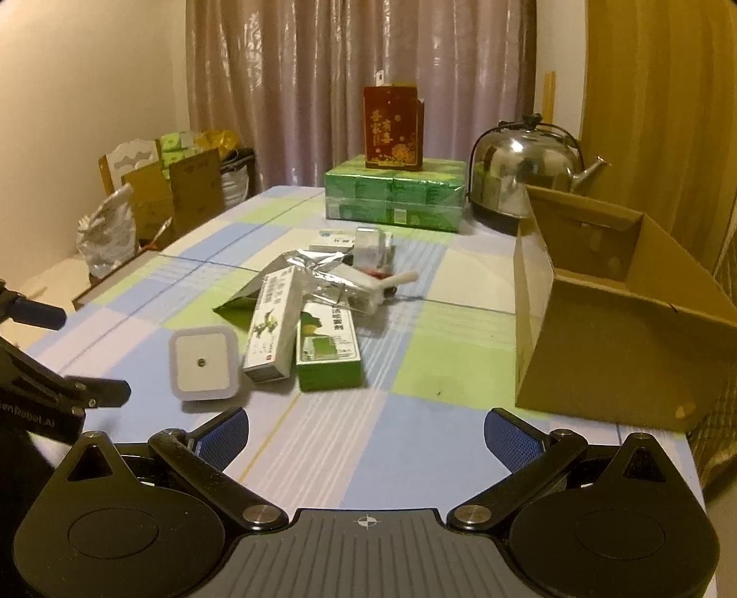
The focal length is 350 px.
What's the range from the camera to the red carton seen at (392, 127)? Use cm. 62.4 centimetres
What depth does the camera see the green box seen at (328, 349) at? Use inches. 12.3 inches
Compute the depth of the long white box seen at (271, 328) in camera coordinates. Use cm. 31.9 centimetres
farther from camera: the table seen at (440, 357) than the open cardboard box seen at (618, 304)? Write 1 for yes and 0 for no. 1
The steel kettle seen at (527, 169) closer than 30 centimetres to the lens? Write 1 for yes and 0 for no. 0
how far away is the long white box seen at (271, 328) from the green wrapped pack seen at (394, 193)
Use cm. 40.6 centimetres
